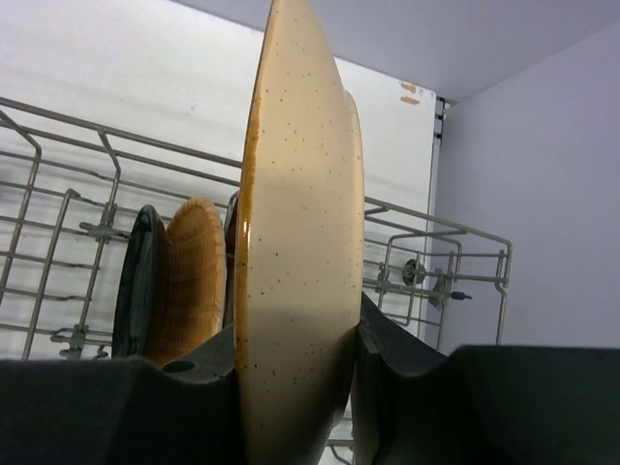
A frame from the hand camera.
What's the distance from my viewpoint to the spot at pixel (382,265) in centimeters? 49.2 cm
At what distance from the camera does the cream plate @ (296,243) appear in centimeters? 8.2 cm
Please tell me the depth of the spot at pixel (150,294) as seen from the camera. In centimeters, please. 25.1 cm
